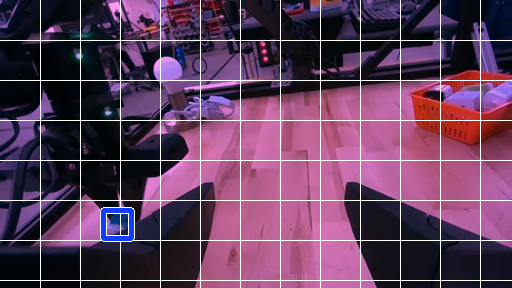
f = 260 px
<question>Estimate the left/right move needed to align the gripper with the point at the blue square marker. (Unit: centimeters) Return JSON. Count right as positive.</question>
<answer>{"right_cm": -17.4}</answer>
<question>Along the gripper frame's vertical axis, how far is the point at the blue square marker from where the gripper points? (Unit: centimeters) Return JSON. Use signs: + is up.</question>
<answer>{"up_cm": -13.2}</answer>
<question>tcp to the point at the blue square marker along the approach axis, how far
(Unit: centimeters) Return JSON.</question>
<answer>{"answer_cm": 15.2}</answer>
